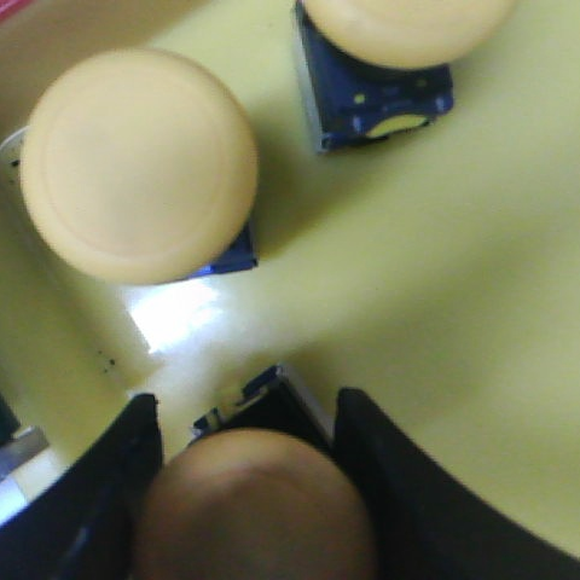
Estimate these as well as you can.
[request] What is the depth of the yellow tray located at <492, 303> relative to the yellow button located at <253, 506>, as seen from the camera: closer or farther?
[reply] Farther
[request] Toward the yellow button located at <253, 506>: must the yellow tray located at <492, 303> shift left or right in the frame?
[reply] Left
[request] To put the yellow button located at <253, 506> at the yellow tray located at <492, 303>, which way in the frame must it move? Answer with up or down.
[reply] Up
